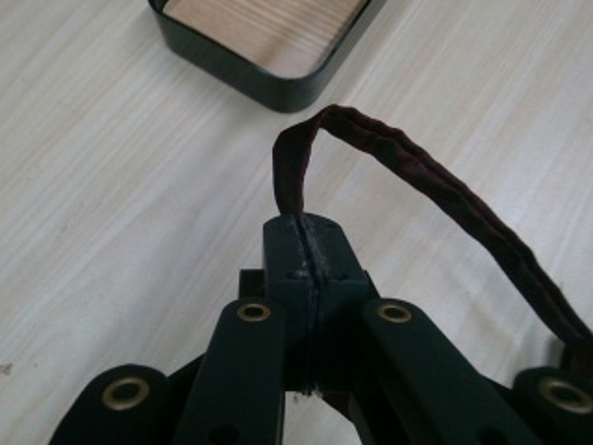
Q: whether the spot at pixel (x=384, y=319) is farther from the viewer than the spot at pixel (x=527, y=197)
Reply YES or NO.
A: NO
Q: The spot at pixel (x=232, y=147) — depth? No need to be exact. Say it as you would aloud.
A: Two hundred three millimetres
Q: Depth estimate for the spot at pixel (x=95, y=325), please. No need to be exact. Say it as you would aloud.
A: One hundred seventy-five millimetres
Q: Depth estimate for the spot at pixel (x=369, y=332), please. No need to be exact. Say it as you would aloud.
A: Seventy-one millimetres
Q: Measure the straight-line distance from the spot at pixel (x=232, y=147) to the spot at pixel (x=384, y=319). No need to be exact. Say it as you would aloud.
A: One hundred forty-nine millimetres
